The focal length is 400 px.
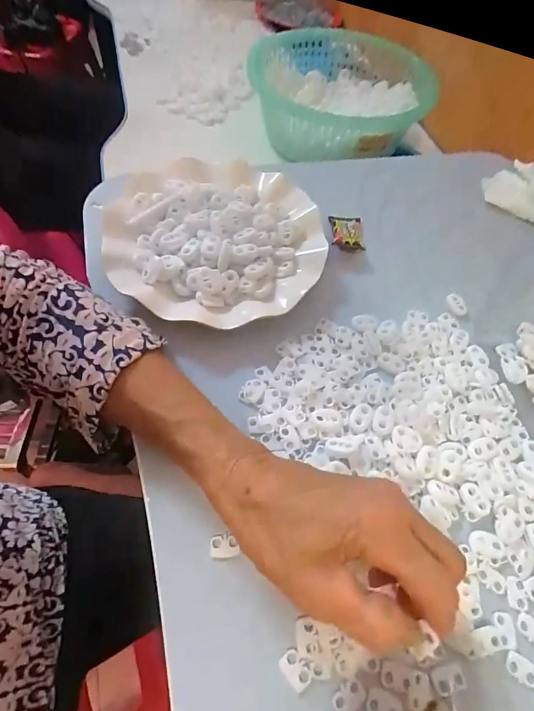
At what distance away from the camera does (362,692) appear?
21.6 cm

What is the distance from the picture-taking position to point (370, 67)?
575 mm

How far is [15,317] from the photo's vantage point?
0.26 meters

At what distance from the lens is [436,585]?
0.18 m

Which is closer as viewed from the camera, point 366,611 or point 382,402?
point 366,611

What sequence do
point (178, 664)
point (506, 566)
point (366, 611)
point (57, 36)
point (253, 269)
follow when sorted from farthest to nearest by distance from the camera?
1. point (57, 36)
2. point (253, 269)
3. point (506, 566)
4. point (178, 664)
5. point (366, 611)

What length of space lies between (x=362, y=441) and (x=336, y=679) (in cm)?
13.5

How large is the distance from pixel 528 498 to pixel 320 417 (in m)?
0.15

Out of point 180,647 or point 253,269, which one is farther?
point 253,269

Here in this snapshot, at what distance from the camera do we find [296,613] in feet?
0.76

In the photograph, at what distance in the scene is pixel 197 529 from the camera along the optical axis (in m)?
0.25

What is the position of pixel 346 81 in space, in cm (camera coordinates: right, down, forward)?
(11.8, -40.8, 59.6)

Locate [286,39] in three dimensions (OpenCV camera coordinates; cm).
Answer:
(2.6, -43.1, 54.6)

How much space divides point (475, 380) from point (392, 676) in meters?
0.21

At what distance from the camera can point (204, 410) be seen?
0.802ft

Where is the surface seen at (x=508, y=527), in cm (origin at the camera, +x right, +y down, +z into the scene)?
(15.9, 11.3, 26.4)

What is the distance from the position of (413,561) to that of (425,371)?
0.17m

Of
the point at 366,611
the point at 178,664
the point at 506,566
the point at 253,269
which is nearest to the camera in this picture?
the point at 366,611

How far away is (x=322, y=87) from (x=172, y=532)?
24.93 inches

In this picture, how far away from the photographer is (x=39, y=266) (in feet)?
0.90

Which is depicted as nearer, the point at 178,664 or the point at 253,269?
the point at 178,664

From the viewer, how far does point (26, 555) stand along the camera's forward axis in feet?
1.10

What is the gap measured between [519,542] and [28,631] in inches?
13.79
